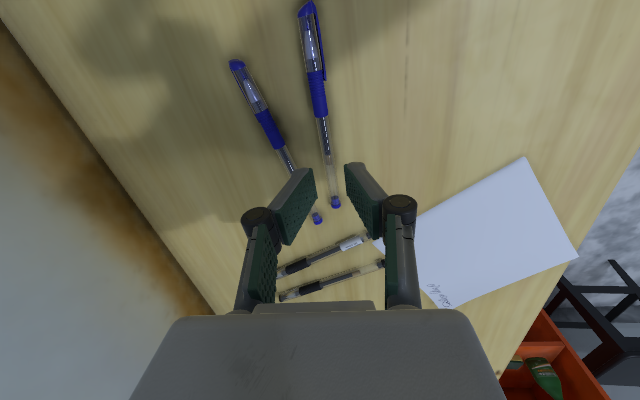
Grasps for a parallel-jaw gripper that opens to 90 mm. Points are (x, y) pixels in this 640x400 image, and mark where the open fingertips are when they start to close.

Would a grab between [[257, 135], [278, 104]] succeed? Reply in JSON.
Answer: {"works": true}

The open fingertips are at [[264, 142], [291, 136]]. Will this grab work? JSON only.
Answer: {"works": true}

